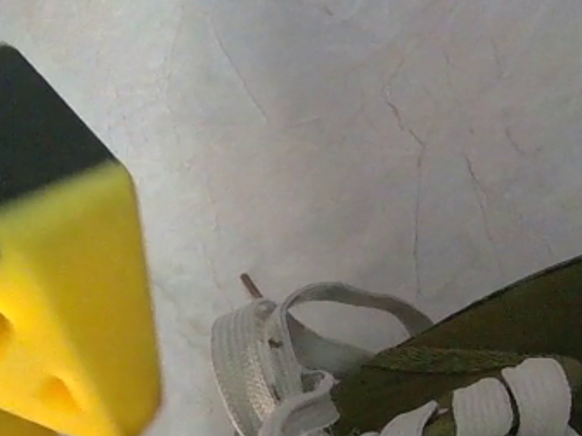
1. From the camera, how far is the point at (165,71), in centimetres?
Somewhere near 34.5 cm.
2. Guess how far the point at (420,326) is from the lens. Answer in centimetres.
The point at (420,326) sits about 21.7 cm away.
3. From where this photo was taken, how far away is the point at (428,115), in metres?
I'd say 0.259 m.
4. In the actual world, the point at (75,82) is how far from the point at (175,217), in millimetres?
Just about 135 mm.
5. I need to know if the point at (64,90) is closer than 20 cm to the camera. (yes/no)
No.
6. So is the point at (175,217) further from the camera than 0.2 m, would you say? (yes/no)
Yes.
